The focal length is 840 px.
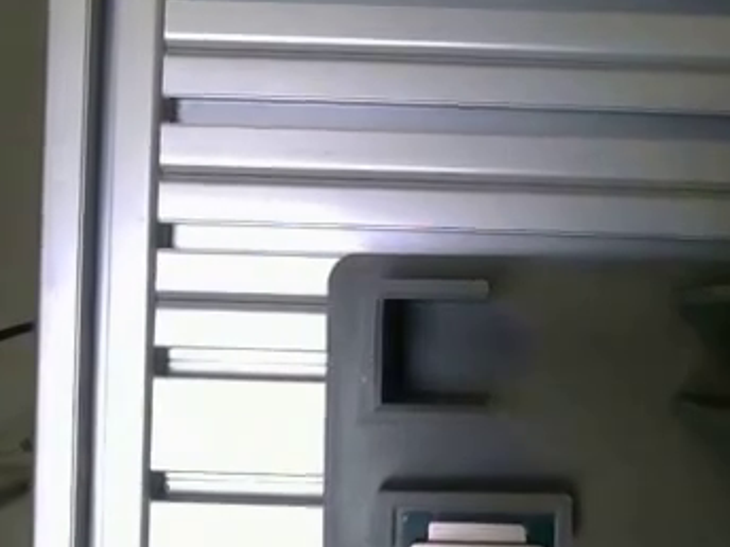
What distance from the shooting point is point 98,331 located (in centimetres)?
27.5

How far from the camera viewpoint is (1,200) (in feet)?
3.73

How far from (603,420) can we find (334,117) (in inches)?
5.03

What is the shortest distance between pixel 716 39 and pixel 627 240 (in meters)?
0.07

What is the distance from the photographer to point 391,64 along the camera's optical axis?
0.27 meters

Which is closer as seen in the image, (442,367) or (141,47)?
(442,367)

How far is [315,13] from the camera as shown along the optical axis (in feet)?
0.90

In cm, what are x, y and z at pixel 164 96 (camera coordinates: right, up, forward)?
(-6.3, 5.6, 27.7)

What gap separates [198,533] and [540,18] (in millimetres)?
197

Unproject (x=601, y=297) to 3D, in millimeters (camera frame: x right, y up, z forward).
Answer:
(73, -8, 254)

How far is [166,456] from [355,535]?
66 millimetres

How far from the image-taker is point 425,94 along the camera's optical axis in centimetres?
26.9

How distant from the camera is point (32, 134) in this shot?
1.14 m

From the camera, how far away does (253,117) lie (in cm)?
27.4

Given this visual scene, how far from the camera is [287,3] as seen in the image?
0.28 m

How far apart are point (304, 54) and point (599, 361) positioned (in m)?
0.14

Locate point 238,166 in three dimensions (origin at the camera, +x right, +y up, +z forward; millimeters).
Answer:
(-40, 34, 273)

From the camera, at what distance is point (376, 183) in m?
0.27

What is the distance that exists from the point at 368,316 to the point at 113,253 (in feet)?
0.32

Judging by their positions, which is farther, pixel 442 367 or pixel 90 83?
pixel 90 83
